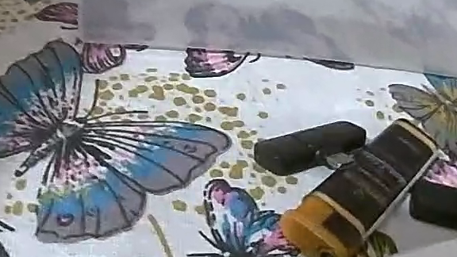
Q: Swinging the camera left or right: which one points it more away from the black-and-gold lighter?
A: Left.
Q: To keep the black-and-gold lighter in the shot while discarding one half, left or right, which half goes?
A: Left.
